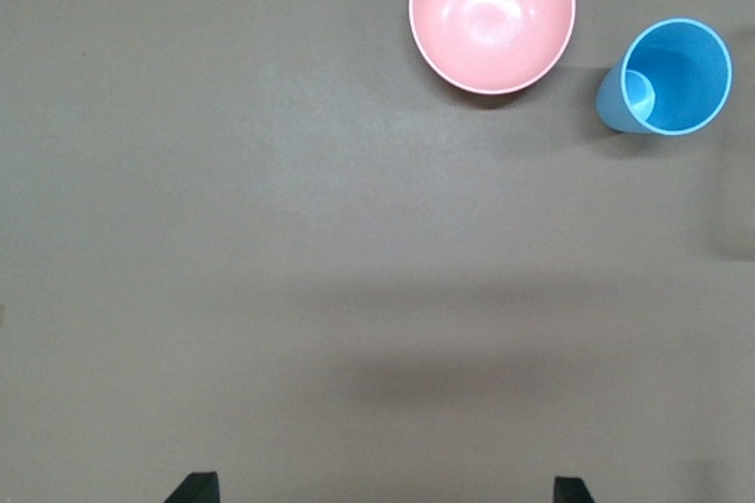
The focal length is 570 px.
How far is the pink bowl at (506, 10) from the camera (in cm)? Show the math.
True size ≈ 13.6 cm
Opposite edges: (409, 10), (573, 10)
Apparent size = 573 − 409 = 164 px
Distance from the camera = focal length × true size / apparent size = 570 × 13.6 / 164 = 47.3 cm
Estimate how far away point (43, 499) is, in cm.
57.0
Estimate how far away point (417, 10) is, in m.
0.474
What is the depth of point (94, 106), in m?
0.514
